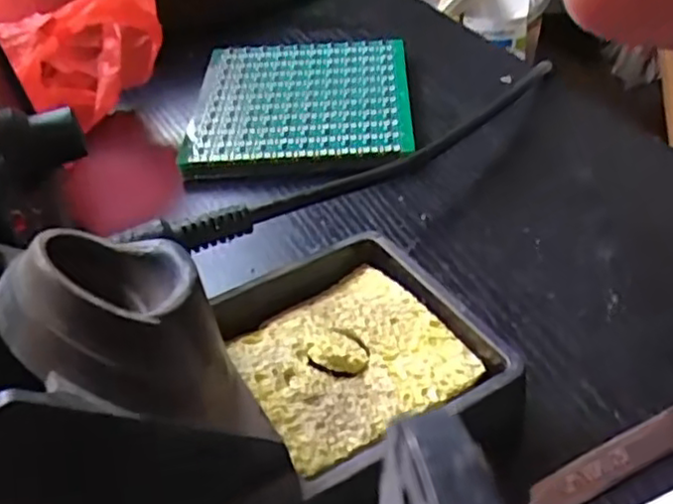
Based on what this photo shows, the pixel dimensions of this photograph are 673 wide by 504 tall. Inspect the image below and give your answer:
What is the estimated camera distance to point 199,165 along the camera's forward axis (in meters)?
0.28

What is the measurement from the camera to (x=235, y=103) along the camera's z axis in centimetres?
31.8

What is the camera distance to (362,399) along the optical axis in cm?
17.5

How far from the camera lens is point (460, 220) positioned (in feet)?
0.83

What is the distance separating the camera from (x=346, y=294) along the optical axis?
205 millimetres

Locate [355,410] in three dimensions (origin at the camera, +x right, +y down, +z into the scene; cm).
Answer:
(0.5, 3.9, 17.3)

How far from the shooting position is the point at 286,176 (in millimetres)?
282

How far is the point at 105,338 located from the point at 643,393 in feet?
0.47

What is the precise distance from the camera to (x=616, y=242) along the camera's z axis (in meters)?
0.24

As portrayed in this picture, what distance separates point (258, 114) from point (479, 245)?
0.12 m

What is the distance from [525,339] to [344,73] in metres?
0.17

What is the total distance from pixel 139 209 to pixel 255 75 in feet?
0.28

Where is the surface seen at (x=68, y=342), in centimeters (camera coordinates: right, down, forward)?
(-4.5, 1.5, 11.8)

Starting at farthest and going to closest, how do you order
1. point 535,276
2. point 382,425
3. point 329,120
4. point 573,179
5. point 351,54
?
point 351,54, point 329,120, point 573,179, point 535,276, point 382,425

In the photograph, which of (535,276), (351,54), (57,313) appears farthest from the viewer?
(351,54)

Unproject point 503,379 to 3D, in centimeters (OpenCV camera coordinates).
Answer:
(3.9, 3.0, 16.5)

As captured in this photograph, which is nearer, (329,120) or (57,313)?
(57,313)

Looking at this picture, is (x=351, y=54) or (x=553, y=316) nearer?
(x=553, y=316)

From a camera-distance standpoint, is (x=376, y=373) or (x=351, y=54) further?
(x=351, y=54)

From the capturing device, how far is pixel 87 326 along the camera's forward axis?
0.392 feet

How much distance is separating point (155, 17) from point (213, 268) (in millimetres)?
159

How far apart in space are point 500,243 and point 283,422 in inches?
4.23

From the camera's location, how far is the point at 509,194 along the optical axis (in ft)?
0.87
